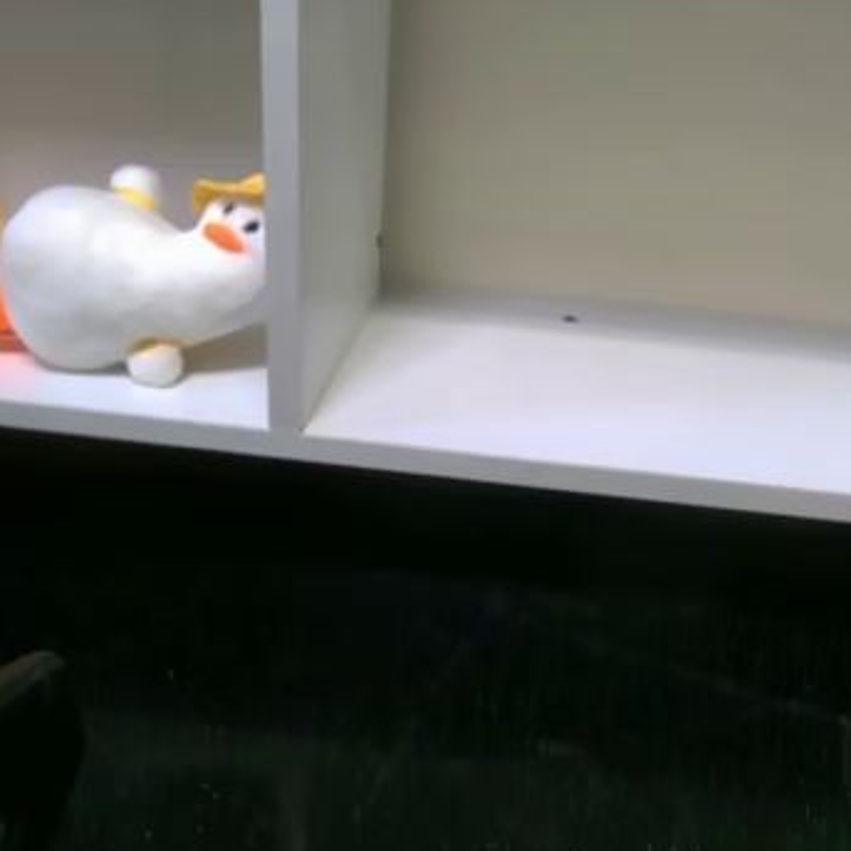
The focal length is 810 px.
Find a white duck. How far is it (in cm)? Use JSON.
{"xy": [127, 285], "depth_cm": 30.8}
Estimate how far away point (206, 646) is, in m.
0.320
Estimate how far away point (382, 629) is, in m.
0.335
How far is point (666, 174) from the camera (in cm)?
45.2
